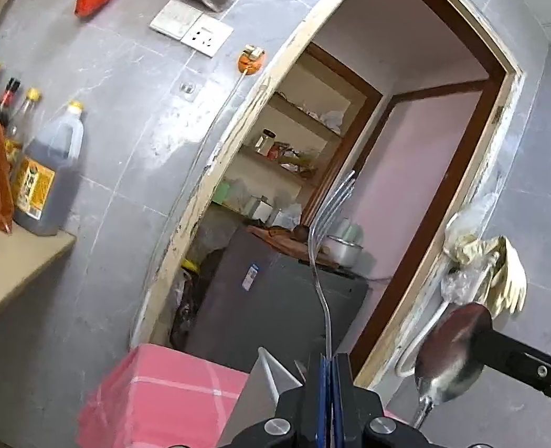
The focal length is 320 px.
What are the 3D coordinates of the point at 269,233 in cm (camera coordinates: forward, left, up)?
(134.9, 2.5, -4.1)

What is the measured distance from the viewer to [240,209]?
1.99 meters

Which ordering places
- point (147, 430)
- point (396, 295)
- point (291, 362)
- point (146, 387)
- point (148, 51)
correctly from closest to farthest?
1. point (147, 430)
2. point (146, 387)
3. point (148, 51)
4. point (396, 295)
5. point (291, 362)

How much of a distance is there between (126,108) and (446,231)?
93.3cm

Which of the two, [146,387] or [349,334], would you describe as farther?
[349,334]

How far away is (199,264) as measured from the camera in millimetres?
1900

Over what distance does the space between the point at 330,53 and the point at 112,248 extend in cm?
188.5

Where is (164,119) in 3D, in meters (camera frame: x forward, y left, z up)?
(0.631, 0.237, 0.224)

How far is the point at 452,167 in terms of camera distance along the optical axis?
40.37 inches

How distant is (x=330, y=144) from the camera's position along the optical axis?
2201 mm

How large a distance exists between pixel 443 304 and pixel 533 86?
3.317ft

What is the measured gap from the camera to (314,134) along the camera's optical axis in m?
2.20

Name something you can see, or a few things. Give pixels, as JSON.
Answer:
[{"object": "metal fork", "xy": [314, 243]}]

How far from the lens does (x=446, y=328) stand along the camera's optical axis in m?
0.14

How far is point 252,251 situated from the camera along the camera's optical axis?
1.32 m

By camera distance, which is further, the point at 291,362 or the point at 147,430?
the point at 291,362

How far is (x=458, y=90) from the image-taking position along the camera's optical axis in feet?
4.67

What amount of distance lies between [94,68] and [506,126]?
1.26 m
